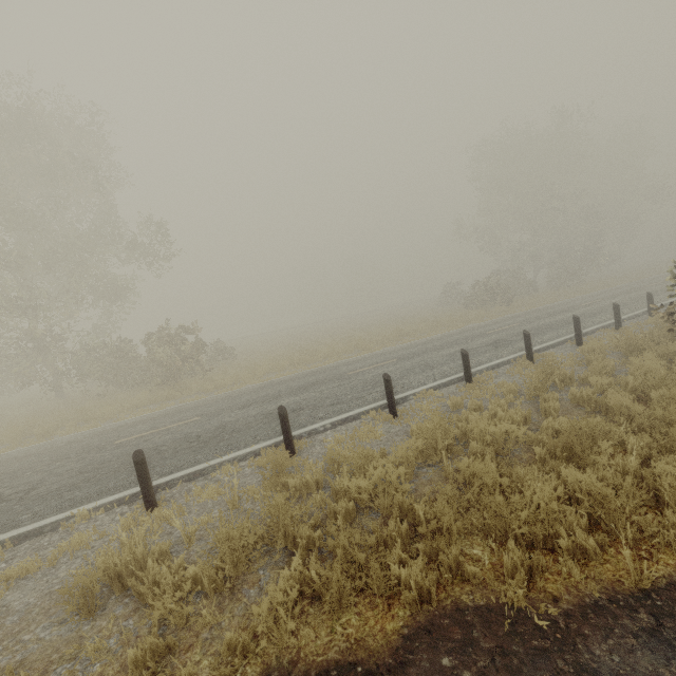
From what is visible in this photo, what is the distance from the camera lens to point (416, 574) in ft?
11.2

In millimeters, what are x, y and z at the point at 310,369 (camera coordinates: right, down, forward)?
(-1344, 1497, 16234)

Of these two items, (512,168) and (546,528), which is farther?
(512,168)

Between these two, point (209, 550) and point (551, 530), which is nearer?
point (551, 530)

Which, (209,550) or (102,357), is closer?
(209,550)

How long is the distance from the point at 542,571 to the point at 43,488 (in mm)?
9028

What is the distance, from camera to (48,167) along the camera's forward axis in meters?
17.0

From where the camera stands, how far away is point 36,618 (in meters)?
3.87

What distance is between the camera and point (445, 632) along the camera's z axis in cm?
306

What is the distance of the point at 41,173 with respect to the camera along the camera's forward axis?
17.1 m

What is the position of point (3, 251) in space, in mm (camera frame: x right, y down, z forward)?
(-16984, -4373, 17172)

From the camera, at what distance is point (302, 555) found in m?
3.96

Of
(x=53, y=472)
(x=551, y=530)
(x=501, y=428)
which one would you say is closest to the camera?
(x=551, y=530)

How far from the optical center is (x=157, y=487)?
21.0ft

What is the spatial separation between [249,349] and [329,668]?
29757mm

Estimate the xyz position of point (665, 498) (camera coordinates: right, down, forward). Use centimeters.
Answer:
(361, 176, 372)

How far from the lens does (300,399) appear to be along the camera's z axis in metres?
10.2

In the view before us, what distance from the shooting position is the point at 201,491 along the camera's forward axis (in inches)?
238

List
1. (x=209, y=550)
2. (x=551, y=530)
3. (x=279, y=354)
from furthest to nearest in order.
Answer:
(x=279, y=354), (x=209, y=550), (x=551, y=530)

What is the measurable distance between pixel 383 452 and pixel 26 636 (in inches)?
190
